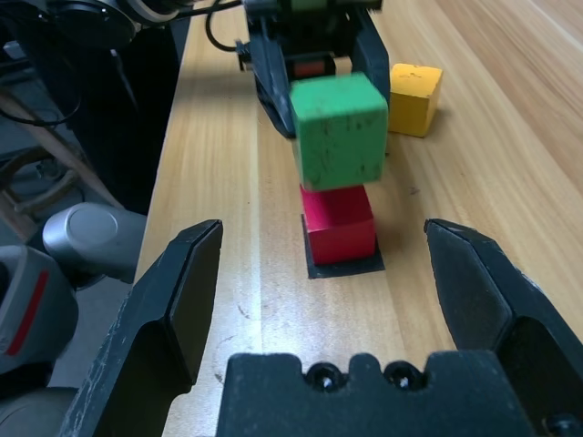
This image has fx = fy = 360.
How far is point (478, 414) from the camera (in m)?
0.053
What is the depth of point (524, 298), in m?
0.078
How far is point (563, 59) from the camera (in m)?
0.320
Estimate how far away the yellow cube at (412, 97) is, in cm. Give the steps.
Real span ~ 5.4 cm
Endpoints: (407, 135), (417, 65)
Apparent span = sqrt((417 - 407)**2 + (135 - 65)**2) = 71 px
Distance = focal length * real span / apparent span = 360 * 5.4 / 71 = 27.4 cm
